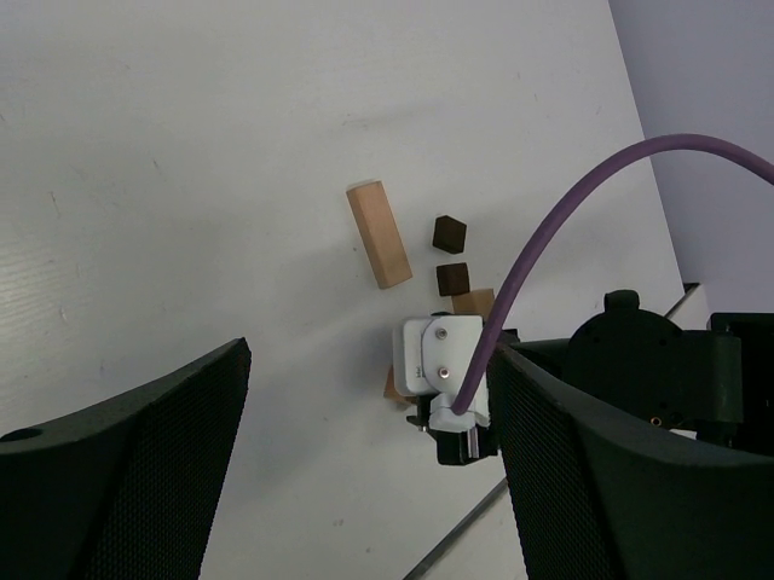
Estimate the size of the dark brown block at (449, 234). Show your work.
Physical size ≈ 3.3 cm
Edges: (447, 252), (452, 218)
Apparent size = √((452 − 447)² + (252 − 218)²) = 34 px
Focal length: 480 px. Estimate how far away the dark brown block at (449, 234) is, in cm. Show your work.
Depth = focal length × physical size ÷ apparent size = 480 × 3.3 ÷ 34 = 46.6 cm
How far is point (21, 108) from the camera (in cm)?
27.5
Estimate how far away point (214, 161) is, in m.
0.340
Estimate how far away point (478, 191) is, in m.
0.506
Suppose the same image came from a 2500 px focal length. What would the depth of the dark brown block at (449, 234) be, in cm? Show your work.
Depth = focal length × physical size ÷ apparent size = 2500 × 3.3 ÷ 34 = 242.6 cm
